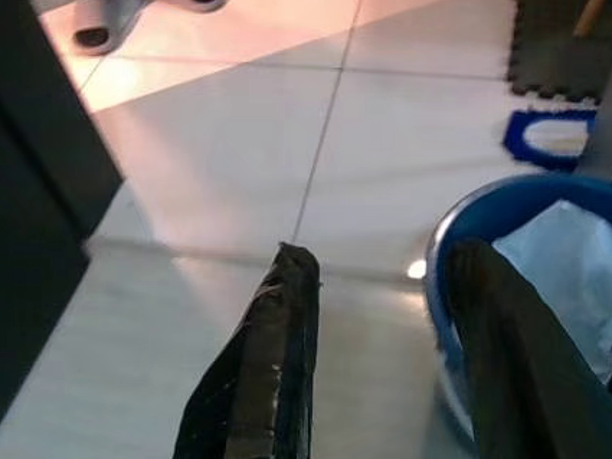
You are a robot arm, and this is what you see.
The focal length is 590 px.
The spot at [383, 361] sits 81.7 cm from the camera.
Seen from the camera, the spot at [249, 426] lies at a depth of 6.4 cm.
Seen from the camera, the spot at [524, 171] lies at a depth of 99.0 cm.
